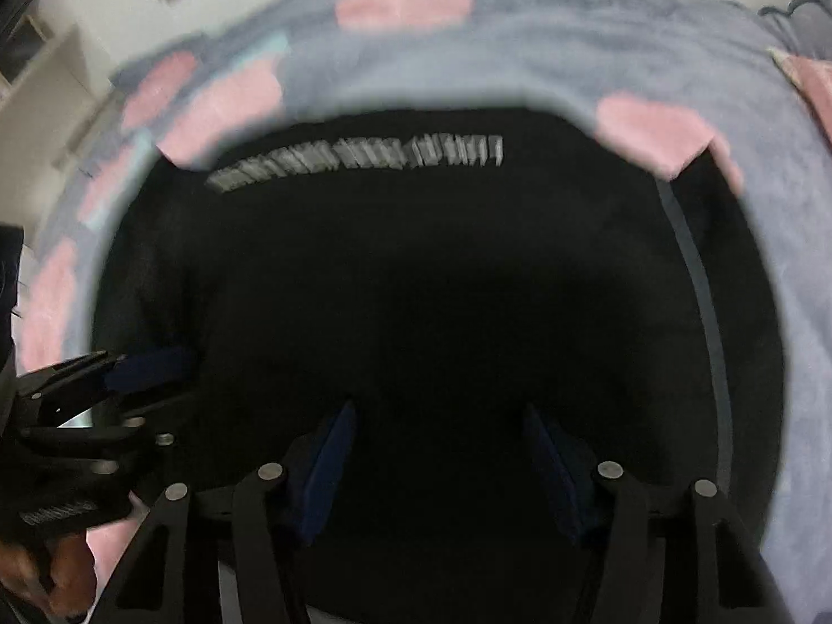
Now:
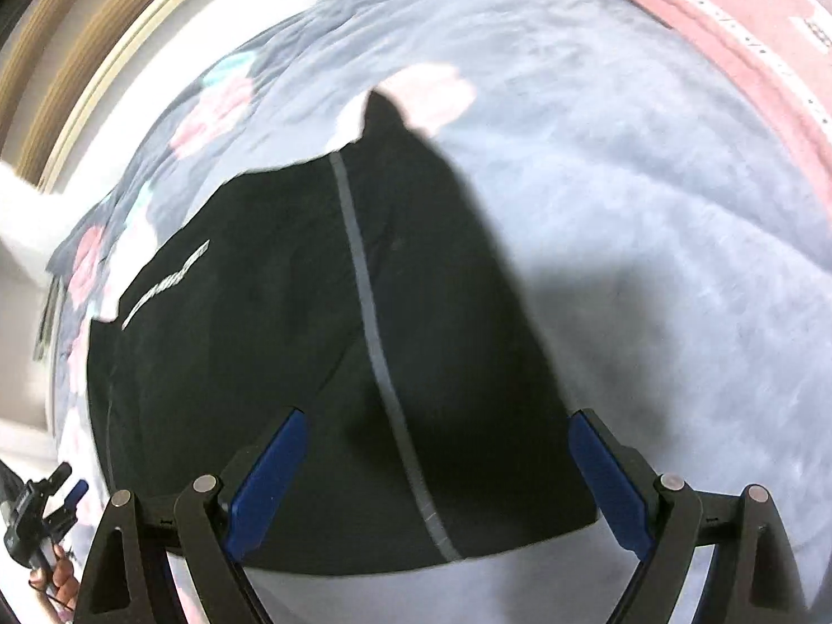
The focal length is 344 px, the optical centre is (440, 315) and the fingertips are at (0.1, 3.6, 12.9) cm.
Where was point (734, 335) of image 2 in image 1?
[823, 496]
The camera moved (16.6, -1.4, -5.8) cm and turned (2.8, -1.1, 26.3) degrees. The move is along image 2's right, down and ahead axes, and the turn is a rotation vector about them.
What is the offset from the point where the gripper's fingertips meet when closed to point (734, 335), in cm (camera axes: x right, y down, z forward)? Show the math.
Same point in image 1: (823, 496)
Lens distortion: too large to triangulate
Estimated depth ≈ 15.3 cm
Right of the camera ≈ 18.1 cm
Down from the camera ≈ 1.2 cm
Offset = (right, down, depth) - fingertips = (18.1, 1.2, 15.3) - (0.1, 3.6, 12.9) = (18.0, -2.4, 2.4) cm
If I closed now, would that point be between the fingertips? no
